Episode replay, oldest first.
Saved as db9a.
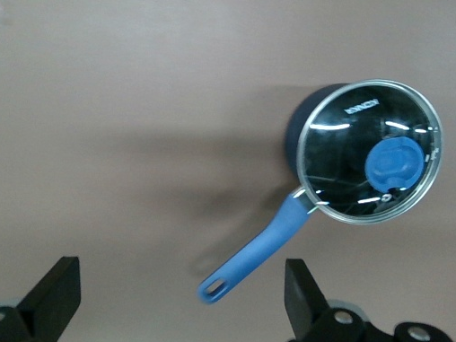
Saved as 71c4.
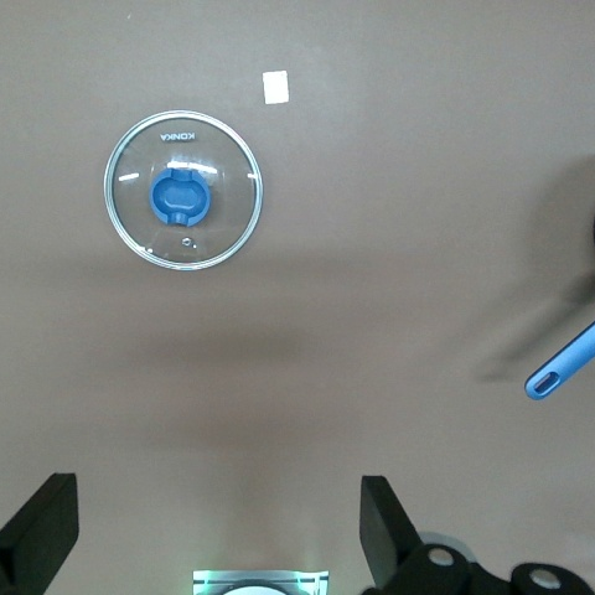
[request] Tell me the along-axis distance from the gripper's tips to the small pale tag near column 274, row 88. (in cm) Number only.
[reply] 35.7
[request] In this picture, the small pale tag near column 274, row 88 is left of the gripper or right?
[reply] right
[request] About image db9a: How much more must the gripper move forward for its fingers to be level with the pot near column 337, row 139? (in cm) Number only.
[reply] 22.2
